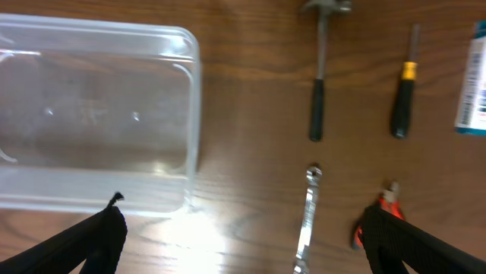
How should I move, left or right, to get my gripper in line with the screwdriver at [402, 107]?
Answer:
Right, that's it.
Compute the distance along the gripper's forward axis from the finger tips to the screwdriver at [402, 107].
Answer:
I'd say 9.2 in.
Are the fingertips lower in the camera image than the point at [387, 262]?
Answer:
No.
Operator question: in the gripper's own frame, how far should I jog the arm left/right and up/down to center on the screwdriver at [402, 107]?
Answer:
It's 8.2 in to the right and 1.1 in down in the gripper's frame.
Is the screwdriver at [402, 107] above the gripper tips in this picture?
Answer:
Yes.
